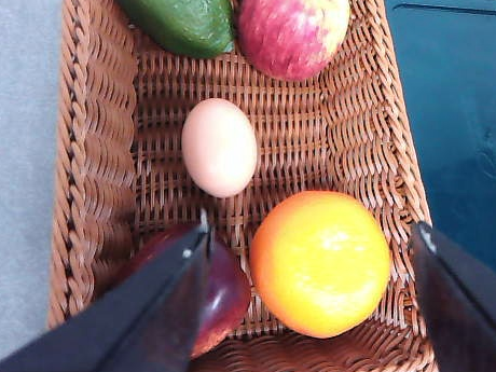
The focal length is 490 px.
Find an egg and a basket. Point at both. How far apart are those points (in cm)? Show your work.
Egg: pixel (218, 137), depth: about 27.9 cm
Basket: pixel (332, 131), depth: about 34.7 cm
Offset in the image plane: about 6.7 cm
Depth offset = 34.7 - 27.9 = 6.8 cm
Distance = sqrt(offset in the image plane^2 + depth offset^2) = sqrt(6.7^2 + 6.8^2) = 9.5 cm
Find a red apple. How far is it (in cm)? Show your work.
Position in the image: (294, 7)
Edges: (242, 0), (341, 41)
Span in the image = sqrt((341 - 242)^2 + (41 - 0)^2) = 107 px
Actual span: about 6.7 cm
Depth = focal length * actual span / span in the image = 490 * 6.7 / 107 = 30.7 cm
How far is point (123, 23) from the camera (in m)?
0.315
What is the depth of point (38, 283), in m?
0.268
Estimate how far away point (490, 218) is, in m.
0.378
